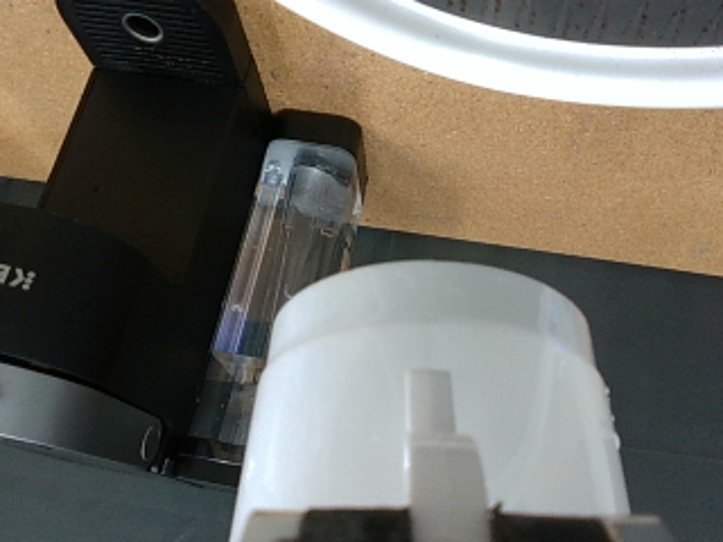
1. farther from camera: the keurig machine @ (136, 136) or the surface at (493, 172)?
the surface at (493, 172)
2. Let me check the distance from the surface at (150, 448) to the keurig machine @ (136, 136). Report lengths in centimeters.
22.0 centimeters
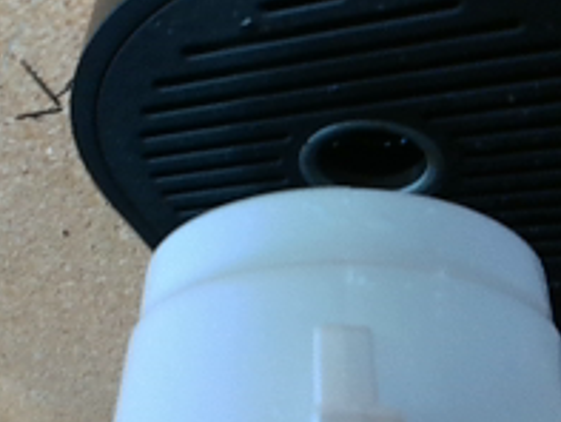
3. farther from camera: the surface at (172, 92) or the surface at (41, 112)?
the surface at (41, 112)
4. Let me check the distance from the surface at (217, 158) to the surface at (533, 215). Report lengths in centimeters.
6.5 centimeters
